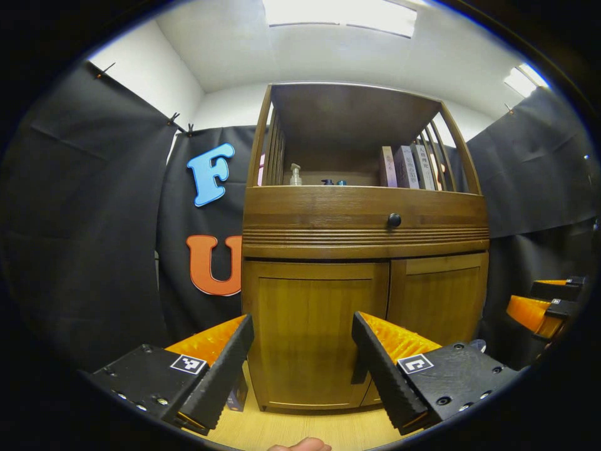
camera depth of the point at (444, 292): 12.5 inches
the point at (356, 126) vs the point at (243, 341) farther: the point at (356, 126)
foreground pick, the point at (183, 193) vs the point at (402, 322): the point at (402, 322)
which nearer the point at (405, 250) or the point at (184, 153): the point at (405, 250)
dist the point at (243, 341) to the point at (402, 322): 13.4 inches
real distance the point at (183, 193) to the point at (184, 153): 10.0 inches
